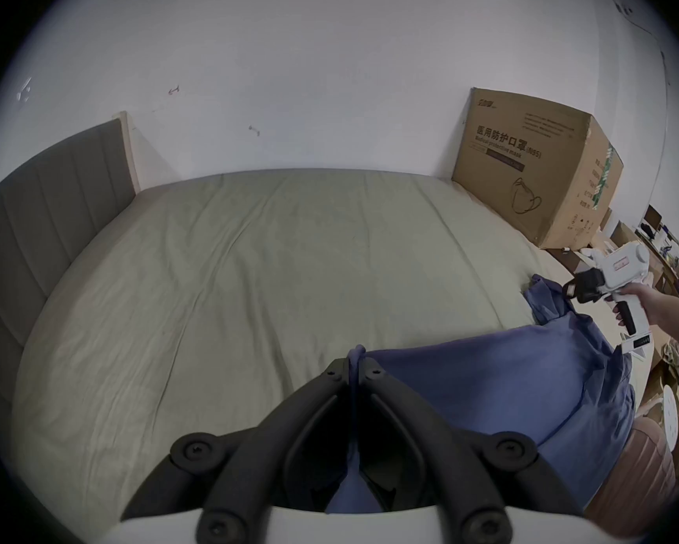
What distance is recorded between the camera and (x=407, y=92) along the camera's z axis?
68.8 cm

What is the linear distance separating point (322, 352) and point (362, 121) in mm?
863

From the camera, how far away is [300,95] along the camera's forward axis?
653mm

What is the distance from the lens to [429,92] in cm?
68.8

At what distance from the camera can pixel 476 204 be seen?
28.65 inches

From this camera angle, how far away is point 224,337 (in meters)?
0.26

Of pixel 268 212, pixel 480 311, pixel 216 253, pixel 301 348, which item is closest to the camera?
pixel 301 348

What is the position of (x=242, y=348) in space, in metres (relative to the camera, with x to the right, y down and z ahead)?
(-0.121, 0.095, 0.253)

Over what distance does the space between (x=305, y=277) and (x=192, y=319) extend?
18.8 centimetres

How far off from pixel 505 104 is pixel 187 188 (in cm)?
125.7

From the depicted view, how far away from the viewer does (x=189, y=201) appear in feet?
1.87

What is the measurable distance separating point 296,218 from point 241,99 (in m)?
0.59

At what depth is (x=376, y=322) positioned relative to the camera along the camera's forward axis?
300 mm

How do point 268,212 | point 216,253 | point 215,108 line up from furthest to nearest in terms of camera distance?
point 215,108, point 268,212, point 216,253

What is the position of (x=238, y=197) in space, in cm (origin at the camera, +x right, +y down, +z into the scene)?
(-29.7, -21.4, 58.6)

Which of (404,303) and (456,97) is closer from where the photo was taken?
(404,303)

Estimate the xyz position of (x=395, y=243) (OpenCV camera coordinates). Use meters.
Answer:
(0.117, -0.059, 0.450)

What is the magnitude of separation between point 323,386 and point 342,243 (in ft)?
1.22

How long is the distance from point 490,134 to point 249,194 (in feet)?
3.13

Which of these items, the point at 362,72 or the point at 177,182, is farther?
the point at 177,182

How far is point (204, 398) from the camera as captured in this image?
0.646ft

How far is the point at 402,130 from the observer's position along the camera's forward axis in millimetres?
802
